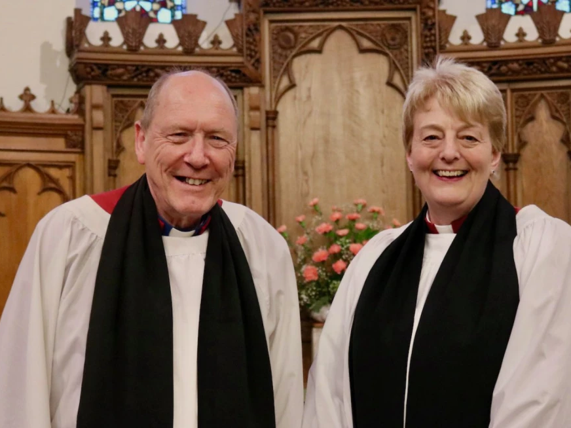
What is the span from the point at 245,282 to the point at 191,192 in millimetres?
325

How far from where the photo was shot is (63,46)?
22.2ft

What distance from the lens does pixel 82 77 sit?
253 inches

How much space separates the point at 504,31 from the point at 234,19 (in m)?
2.03

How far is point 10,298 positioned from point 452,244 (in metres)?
1.19

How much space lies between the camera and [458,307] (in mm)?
2326

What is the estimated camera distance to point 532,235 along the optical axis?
2285mm

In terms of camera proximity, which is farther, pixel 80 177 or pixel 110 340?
pixel 80 177

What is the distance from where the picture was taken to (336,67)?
6618 millimetres

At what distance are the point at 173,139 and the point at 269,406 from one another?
805 mm

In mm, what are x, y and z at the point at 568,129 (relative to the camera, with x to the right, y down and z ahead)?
(2055, -616, 6311)

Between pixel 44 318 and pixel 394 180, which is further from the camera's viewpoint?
pixel 394 180

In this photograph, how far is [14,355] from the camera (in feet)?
7.53

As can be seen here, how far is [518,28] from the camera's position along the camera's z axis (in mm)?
6410

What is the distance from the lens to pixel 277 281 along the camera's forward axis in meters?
2.70

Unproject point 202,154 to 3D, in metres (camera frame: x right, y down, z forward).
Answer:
(-0.22, -0.16, 2.38)

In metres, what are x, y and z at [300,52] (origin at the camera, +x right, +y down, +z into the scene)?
(0.12, -1.20, 6.60)

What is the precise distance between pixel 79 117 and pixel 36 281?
4.34 m

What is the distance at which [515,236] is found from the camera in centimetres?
235

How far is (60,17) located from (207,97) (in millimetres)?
4801
